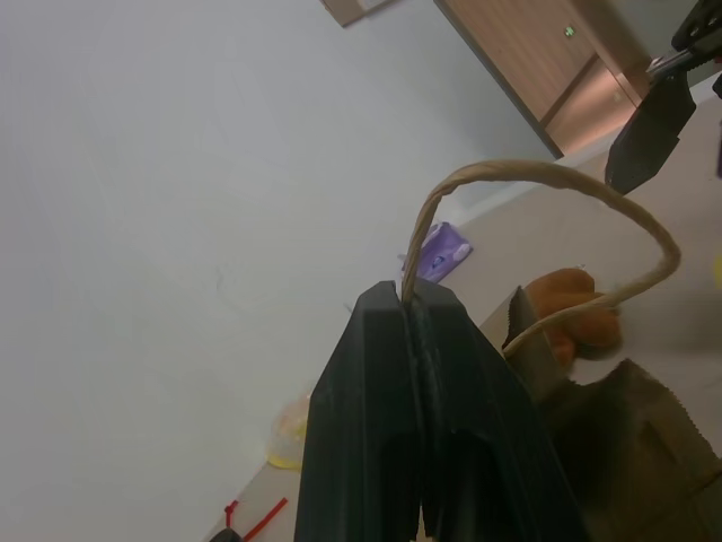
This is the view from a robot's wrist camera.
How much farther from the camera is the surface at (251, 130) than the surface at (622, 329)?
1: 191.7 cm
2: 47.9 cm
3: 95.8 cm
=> 2
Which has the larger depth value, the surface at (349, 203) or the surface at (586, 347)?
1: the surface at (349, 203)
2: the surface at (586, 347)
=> 1
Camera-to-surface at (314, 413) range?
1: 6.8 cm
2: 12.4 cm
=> 1
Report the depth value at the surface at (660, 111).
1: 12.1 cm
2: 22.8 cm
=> 2
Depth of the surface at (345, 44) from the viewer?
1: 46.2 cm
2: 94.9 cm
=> 2
